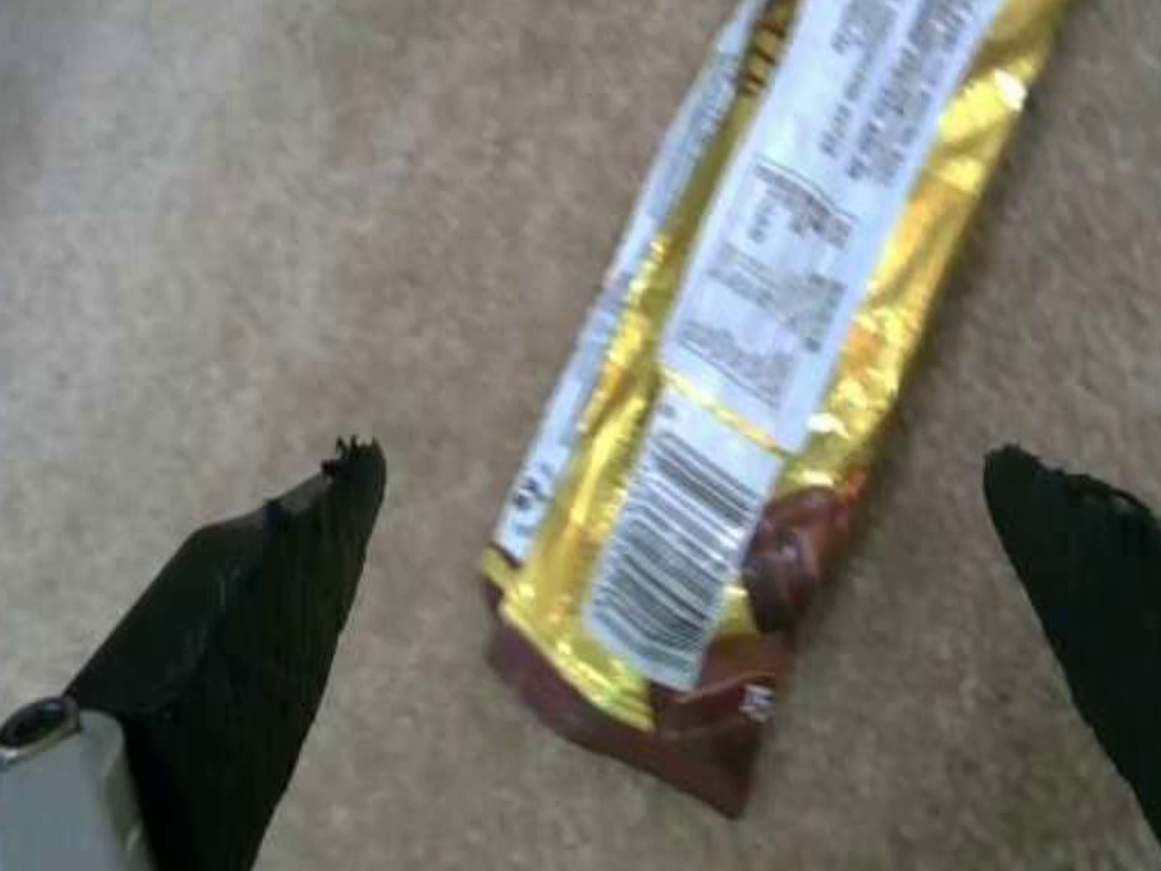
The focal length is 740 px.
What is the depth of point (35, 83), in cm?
31.7
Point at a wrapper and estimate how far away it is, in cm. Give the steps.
Pixel: (661, 557)
Edge pixels: (625, 243), (910, 364)
Size in pixels = sqrt((910 - 625)**2 + (364 - 243)**2) = 310 px
Physical size ~ 6.4 cm
Distance from the camera = focal length * physical size / size in pixels = 740 * 6.4 / 310 = 15.3 cm
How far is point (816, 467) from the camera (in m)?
0.144
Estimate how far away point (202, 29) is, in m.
0.273
